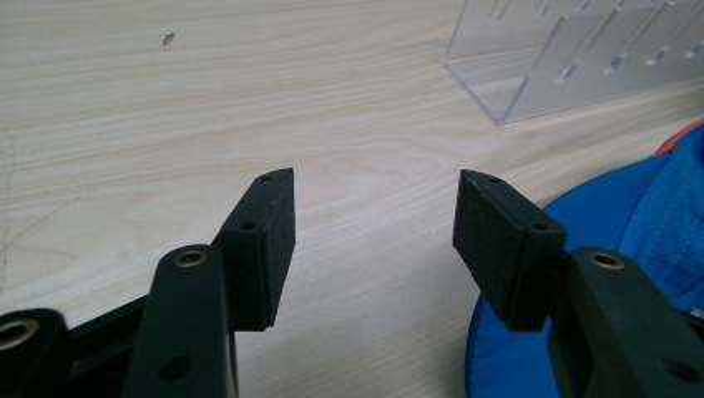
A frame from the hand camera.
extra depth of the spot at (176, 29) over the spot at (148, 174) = 6.9 cm.
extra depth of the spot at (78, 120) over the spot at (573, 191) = 5.5 cm.
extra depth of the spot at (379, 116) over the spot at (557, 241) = 13.2 cm.
